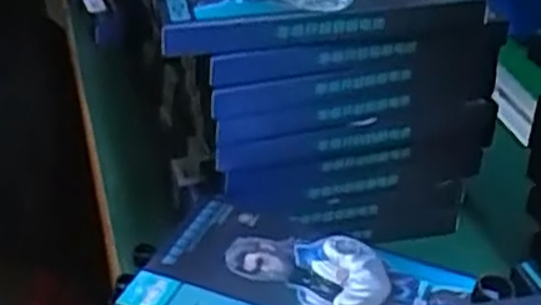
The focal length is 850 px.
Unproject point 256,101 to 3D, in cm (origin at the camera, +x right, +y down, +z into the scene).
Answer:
(-0.7, -2.6, 43.1)

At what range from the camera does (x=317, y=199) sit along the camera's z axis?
0.48 meters

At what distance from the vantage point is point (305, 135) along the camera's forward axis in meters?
0.45

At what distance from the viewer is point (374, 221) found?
50.0cm

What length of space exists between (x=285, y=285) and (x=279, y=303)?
0.039 ft

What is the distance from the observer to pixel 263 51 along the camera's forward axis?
16.25 inches

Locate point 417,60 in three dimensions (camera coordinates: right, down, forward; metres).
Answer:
(0.078, -0.049, 0.446)

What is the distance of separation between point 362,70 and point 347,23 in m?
0.04

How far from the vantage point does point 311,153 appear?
459 mm

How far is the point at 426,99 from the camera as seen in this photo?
0.46 metres

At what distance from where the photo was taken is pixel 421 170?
48.9 centimetres

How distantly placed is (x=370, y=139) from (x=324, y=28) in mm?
79

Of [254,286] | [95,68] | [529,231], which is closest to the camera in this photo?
[254,286]

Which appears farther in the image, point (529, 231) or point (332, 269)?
point (529, 231)

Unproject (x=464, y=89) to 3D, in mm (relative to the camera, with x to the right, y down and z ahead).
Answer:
(110, -36, 474)

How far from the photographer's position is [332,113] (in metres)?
0.45

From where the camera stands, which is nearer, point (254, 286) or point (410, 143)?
point (254, 286)

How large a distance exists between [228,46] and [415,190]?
0.16 m

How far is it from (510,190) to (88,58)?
14.40 inches

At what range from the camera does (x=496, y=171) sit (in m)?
0.49

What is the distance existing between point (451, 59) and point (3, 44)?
492mm

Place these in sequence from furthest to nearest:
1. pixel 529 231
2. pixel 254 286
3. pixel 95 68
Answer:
pixel 95 68, pixel 529 231, pixel 254 286

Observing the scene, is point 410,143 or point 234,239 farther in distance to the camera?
point 410,143
